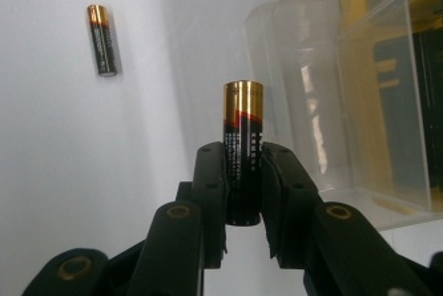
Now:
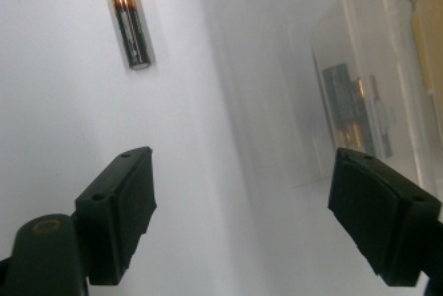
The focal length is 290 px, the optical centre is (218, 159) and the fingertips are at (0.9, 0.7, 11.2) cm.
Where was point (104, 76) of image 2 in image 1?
[77, 80]
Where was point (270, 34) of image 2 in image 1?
[221, 56]
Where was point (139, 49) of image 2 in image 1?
[107, 61]
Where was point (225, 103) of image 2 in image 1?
[178, 111]
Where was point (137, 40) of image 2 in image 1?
[106, 53]
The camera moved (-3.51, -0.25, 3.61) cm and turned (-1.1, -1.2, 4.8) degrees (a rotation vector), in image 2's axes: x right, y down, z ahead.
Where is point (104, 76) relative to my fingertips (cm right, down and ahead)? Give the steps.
Same point in image 1: (77, 80)
Lens distortion: small
Corrected for the turn = (77, 80) rotated by (1.1, 1.2, -4.8) degrees = (77, 87)
Parallax in x = 77 - 104 = -27 px
Pixels from centre = 77 - 218 = -141 px
Depth = (focal length × move right - pixels from centre × move ahead) / parallax = (290 × (-3.51) - (-141) × 3.61) / (-27) = (-1017.9 - (-509.01)) / (-27) = -508.89 / (-27) = 18.8 cm
Right of the camera = (x - centre x) × depth / focal length = (104 - 218) × 18.8 / 290 = -7.4 cm
Down from the camera = (y - centre y) × depth / focal length = (76 - 159) × 18.8 / 290 = -5.4 cm
Offset = (right, down, depth) - fingertips = (-7.4, -5.4, 18.8) - (0.9, 0.7, 11.2) = (-8.3, -6.1, 7.6) cm
Would closing now pinch that exact spot? no
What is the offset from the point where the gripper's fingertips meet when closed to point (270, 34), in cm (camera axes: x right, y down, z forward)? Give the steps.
Same point in image 1: (221, 56)
Lens distortion: small
Corrected for the turn = (221, 56) rotated by (1.1, 1.2, -4.8) degrees = (218, 50)
Parallax in x = 218 - 270 = -52 px
Pixels from centre = 218 - 218 = 0 px
Depth = (focal length × move right - pixels from centre × move ahead) / parallax = (290 × (-3.51) - 0 × 3.61) / (-52) = (-1017.9 - 0) / (-52) = -1017.9 / (-52) = 19.6 cm
Right of the camera = (x - centre x) × depth / focal length = (270 - 218) × 19.6 / 290 = 3.5 cm
Down from the camera = (y - centre y) × depth / focal length = (34 - 159) × 19.6 / 290 = -8.4 cm
Offset = (right, down, depth) - fingertips = (3.5, -8.4, 19.6) - (0.9, 0.7, 11.2) = (2.6, -9.1, 8.4) cm
Would closing now pinch that exact spot? no
